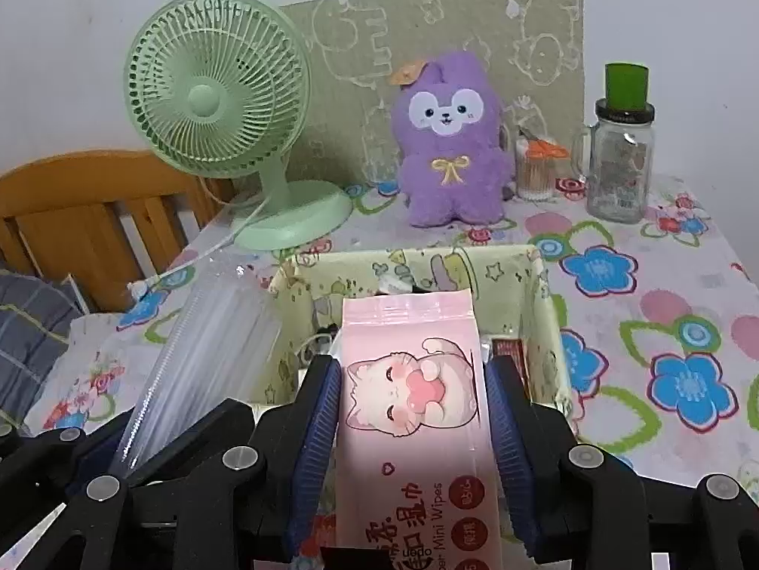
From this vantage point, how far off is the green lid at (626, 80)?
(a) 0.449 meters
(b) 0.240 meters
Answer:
a
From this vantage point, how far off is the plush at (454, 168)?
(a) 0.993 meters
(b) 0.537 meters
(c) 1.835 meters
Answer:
b
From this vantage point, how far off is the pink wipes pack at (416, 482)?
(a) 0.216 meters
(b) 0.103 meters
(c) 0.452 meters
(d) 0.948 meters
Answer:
b
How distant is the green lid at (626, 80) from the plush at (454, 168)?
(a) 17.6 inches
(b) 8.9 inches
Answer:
b
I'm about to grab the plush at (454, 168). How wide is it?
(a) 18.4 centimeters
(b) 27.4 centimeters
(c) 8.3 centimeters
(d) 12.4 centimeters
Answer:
d
